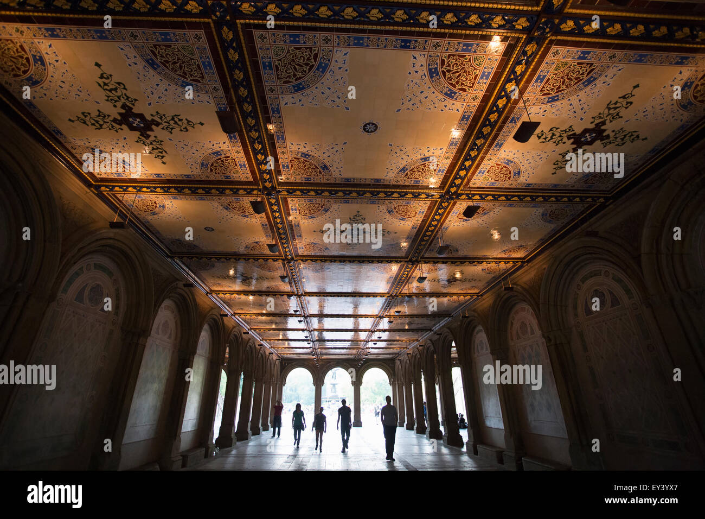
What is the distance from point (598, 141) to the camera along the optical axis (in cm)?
408

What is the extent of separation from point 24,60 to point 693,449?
28.7 feet

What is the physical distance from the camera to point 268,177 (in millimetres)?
4547

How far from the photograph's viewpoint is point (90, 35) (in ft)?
9.27

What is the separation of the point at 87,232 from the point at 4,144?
5.14ft

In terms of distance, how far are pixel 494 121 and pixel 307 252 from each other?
436 centimetres

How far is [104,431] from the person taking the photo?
18.4 ft

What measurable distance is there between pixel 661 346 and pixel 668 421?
1.08m

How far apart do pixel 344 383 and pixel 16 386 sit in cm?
4899

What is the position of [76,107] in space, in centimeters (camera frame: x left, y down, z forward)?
(302, -166, 353)

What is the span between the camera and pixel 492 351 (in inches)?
357

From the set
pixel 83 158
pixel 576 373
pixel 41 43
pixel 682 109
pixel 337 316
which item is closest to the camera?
pixel 41 43

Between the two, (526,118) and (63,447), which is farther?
(63,447)

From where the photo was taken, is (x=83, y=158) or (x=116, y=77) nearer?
(x=116, y=77)

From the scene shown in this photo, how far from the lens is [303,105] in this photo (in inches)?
136

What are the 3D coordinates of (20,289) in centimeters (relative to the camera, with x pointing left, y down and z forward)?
(394, 36, 384)

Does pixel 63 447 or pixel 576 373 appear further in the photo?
pixel 576 373

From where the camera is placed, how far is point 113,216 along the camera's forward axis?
539cm

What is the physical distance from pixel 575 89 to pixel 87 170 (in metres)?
6.12

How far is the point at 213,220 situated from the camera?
5.70 m

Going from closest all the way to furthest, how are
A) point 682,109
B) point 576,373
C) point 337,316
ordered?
point 682,109 < point 576,373 < point 337,316

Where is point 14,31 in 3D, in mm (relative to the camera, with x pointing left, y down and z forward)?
(2955, -1991, 2826)

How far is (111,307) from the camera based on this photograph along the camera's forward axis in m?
5.89
